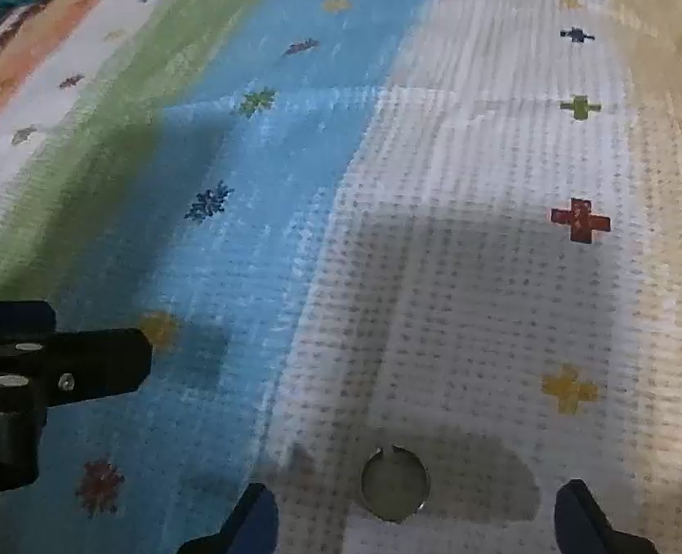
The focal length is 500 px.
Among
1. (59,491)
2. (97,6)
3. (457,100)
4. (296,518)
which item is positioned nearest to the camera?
(296,518)

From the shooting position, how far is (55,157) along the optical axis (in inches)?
10.24

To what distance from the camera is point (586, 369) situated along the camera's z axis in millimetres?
128

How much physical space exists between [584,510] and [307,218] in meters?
0.132

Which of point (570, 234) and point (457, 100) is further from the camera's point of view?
point (457, 100)

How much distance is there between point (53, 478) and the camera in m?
0.151

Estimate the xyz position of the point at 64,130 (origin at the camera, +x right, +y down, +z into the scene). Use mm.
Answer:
(-177, -99, 275)

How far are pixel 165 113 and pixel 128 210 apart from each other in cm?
6.8

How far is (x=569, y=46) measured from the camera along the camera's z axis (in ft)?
0.688

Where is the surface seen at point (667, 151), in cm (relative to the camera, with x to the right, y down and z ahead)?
(12.3, -5.5, 16.2)

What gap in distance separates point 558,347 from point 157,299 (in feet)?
0.464

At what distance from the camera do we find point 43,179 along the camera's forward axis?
0.822ft

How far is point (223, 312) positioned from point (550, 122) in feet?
0.466

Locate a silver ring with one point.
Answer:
[394,484]

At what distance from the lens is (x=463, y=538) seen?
0.113 meters

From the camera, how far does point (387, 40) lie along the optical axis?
24.0cm

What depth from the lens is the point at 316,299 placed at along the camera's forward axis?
16.3 centimetres

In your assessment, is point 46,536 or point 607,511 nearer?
point 607,511
